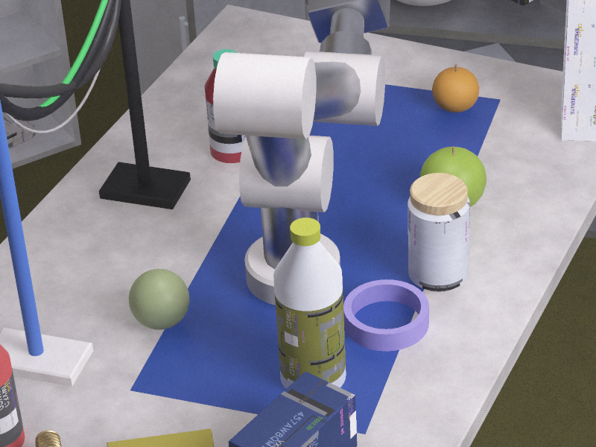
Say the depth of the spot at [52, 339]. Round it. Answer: 1.9 meters from the camera.
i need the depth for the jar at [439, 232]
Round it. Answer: Around 1.9 meters.
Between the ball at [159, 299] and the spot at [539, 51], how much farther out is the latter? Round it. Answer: Estimated 1.6 meters.
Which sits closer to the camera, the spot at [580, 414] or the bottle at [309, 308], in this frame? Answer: The bottle at [309, 308] is closer.
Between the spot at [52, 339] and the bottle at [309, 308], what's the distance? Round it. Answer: It comes to 0.3 meters.
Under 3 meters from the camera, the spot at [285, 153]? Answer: yep
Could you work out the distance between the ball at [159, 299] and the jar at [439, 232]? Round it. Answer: About 0.3 meters.
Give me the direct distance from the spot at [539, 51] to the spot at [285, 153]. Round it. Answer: Approximately 1.7 meters.
